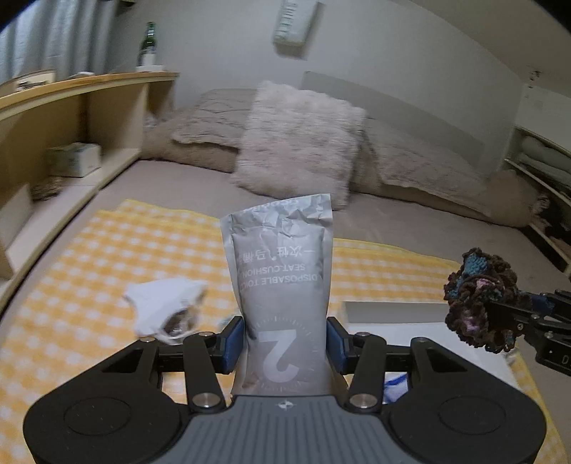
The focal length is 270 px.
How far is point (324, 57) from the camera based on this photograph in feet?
3.00

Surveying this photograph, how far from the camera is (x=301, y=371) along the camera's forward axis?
4.87 inches

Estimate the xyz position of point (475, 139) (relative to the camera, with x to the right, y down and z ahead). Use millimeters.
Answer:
(1124, -721, 1154)

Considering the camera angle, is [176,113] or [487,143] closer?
[176,113]

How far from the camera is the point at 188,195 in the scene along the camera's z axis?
667mm

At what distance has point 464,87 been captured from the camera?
0.96 metres

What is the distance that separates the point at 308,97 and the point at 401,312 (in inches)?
26.02

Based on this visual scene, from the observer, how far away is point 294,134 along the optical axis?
70.4 cm

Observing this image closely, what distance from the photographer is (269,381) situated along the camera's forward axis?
0.12 m

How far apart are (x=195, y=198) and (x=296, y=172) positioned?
0.29 metres

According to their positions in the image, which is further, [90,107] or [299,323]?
[90,107]

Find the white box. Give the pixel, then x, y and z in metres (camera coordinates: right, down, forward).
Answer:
(400, 314), at (0.208, 0.097, 0.443)

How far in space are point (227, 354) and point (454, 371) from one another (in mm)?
86

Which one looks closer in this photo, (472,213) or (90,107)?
(90,107)

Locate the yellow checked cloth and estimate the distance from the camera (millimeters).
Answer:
[89,257], 387 millimeters

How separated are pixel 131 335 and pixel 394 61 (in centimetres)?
140.8

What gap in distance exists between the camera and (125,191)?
586mm

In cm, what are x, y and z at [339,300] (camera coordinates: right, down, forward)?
(10.1, 7.3, 48.3)

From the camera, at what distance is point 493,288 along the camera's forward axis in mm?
149
